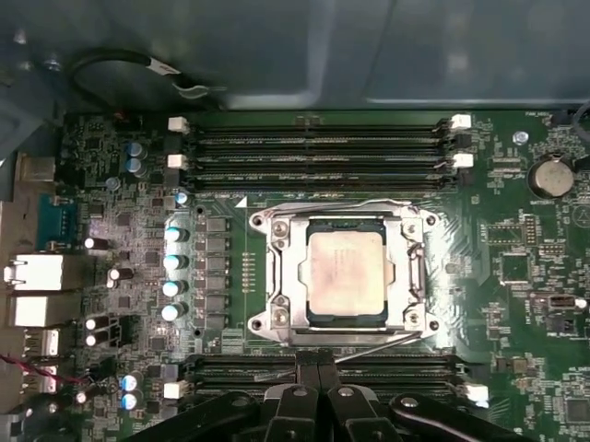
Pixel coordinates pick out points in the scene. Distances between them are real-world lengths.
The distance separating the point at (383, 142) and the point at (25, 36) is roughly 167 mm.
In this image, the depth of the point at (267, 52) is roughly 156 mm.
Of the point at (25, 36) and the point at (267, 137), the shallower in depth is the point at (25, 36).
